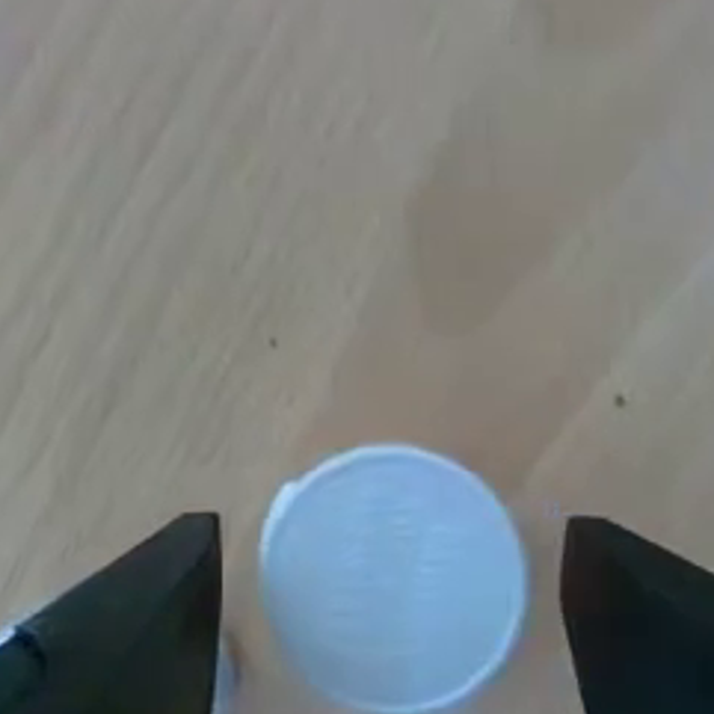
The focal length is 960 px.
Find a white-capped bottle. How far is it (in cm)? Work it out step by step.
Location: (389, 582)
Opposite edges: (262, 582), (528, 582)
Apparent size = 528 - 262 = 266 px
Actual size ~ 2.5 cm
Distance from the camera = focal length * actual size / apparent size = 960 * 2.5 / 266 = 9.0 cm
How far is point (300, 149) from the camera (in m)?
0.157
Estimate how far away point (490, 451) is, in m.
0.151
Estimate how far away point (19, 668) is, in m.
0.068
